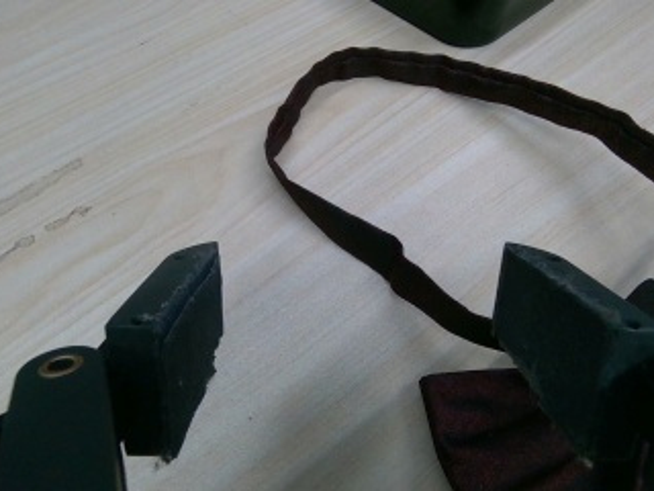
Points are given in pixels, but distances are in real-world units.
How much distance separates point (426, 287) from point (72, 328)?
0.393 ft

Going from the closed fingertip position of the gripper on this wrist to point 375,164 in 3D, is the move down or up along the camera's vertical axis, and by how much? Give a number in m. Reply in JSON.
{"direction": "up", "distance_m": 0.039}

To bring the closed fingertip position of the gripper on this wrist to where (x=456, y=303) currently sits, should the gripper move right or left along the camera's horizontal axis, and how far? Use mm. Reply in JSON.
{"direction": "right", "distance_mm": 33}

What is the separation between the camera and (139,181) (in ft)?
0.589

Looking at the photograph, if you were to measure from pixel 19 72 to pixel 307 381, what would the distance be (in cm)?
21.5

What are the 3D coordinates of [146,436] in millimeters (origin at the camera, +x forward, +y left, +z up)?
(70, 29, -31)

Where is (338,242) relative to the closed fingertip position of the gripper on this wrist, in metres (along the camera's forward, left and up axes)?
(0.045, 0.004, 0.009)

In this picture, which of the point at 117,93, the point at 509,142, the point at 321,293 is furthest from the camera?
the point at 117,93

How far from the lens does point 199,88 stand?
0.205 metres

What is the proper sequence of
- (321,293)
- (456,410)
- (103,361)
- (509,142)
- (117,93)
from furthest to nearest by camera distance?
(117,93)
(509,142)
(321,293)
(456,410)
(103,361)

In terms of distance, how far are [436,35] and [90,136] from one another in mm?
165

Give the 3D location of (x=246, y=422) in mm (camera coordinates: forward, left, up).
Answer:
(131, 24, -53)

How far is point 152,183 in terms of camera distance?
0.586 ft

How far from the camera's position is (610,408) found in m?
0.070

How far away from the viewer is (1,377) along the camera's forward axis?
5.60 inches

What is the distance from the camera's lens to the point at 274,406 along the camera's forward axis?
0.133 metres

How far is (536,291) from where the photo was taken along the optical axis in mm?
87

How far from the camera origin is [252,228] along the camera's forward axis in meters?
0.165

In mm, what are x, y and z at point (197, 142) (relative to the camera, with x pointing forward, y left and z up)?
(188, 55, 44)

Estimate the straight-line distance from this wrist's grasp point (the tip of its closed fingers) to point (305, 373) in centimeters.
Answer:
4.2

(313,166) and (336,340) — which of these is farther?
(313,166)

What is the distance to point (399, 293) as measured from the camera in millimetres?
147

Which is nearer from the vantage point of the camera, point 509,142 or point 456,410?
point 456,410

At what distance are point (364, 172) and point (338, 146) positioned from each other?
0.058ft

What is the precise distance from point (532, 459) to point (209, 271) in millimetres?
87

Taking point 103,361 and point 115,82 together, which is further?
point 115,82

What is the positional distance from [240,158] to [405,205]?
7.0cm
